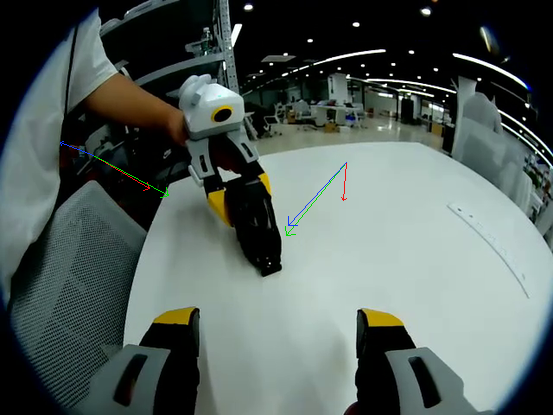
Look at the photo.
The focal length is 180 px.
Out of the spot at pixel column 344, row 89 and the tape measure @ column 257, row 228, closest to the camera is the tape measure @ column 257, row 228.
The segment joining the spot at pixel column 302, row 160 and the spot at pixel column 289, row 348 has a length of 19.0 in.
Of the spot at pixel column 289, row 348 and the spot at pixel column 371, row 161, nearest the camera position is the spot at pixel column 289, row 348.
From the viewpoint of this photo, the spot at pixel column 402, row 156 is 19.9 in away.
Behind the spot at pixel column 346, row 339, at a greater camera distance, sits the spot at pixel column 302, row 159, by 15.5 in.
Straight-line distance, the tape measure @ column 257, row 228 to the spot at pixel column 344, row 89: 241.4 in.
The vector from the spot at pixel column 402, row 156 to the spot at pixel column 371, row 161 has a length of 6.4 in.
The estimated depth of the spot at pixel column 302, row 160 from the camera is 20.3 in.
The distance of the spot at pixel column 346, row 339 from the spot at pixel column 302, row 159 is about 19.2 in.
